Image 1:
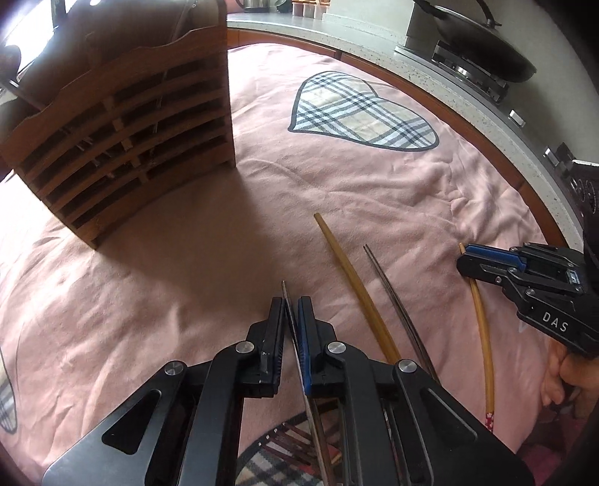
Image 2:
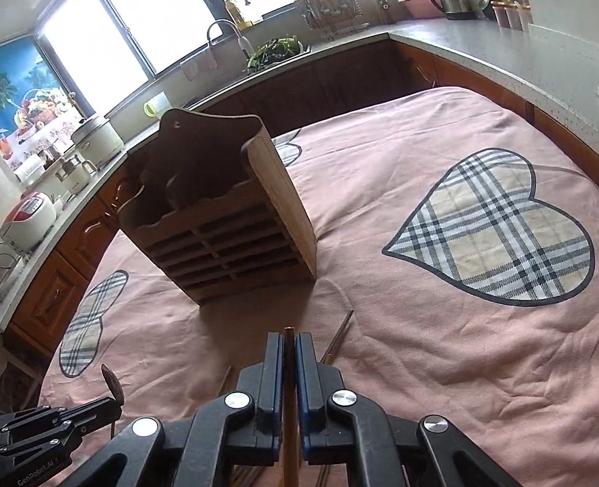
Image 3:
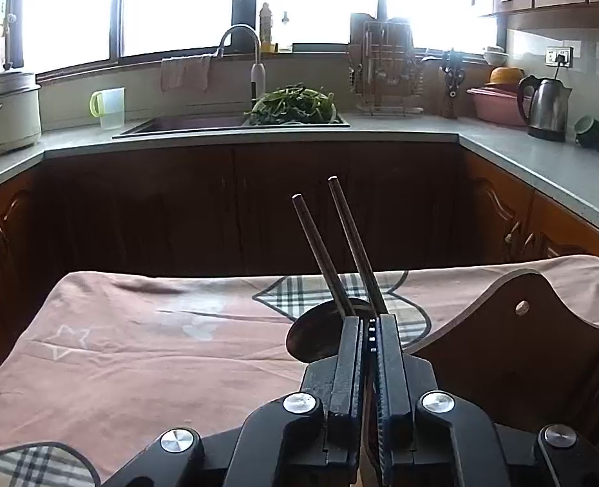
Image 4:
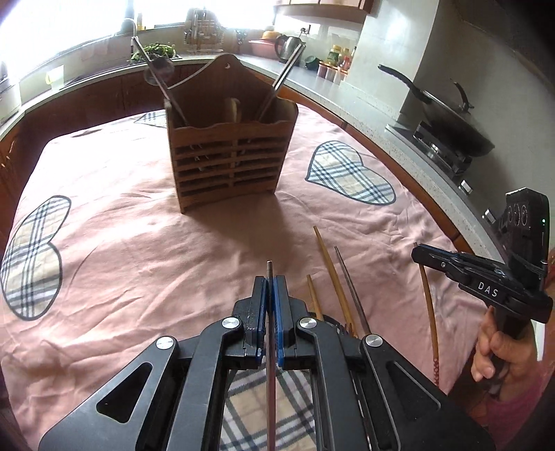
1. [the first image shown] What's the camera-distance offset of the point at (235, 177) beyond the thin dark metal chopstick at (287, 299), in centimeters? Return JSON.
{"result_cm": 4.6}
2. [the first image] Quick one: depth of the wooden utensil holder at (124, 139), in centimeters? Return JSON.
{"result_cm": 9.9}
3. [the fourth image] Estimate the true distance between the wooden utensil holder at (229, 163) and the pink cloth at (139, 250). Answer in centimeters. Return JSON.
{"result_cm": 14.5}
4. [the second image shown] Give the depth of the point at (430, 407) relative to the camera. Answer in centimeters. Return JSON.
{"result_cm": 15.3}
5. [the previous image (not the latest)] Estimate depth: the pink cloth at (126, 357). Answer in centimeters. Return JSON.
{"result_cm": 36.2}
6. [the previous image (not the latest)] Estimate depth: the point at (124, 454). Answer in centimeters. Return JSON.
{"result_cm": 25.7}
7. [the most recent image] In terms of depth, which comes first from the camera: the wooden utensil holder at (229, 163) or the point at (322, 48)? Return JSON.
{"result": "wooden utensil holder at (229, 163)"}
